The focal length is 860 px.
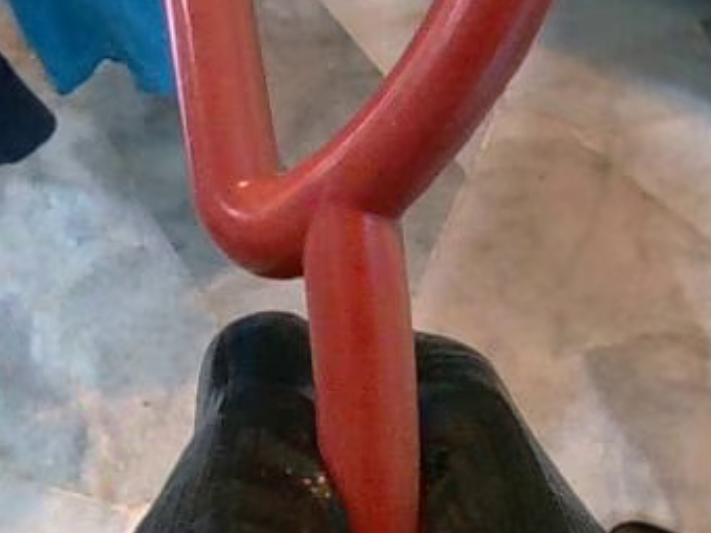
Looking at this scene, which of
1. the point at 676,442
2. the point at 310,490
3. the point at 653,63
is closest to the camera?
the point at 310,490

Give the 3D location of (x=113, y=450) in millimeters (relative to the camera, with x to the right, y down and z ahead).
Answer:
(-234, 178, 792)

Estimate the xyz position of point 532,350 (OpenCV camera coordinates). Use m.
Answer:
(0.167, 0.081, 0.818)

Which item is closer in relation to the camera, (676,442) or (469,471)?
(469,471)

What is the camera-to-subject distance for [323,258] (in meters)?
0.064

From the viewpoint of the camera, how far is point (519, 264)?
0.861 meters

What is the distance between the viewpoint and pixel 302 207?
66 millimetres

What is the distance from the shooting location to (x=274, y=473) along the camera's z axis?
0.063 m

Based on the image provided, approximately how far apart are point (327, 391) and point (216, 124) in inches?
1.07

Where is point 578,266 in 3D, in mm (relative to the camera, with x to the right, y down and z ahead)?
(220, 1, 859)

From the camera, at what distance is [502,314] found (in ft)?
2.745

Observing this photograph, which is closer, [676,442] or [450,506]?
[450,506]

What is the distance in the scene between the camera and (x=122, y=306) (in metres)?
0.863

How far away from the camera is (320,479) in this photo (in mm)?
64

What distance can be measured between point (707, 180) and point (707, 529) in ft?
1.182

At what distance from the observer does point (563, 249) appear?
2.847 ft

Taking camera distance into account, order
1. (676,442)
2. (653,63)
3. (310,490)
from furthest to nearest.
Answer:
(653,63) → (676,442) → (310,490)

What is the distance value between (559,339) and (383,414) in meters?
0.785

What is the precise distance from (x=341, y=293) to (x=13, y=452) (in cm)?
82.3

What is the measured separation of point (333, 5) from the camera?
1020 mm

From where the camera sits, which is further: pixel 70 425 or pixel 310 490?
pixel 70 425

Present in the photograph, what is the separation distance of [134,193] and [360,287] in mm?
900
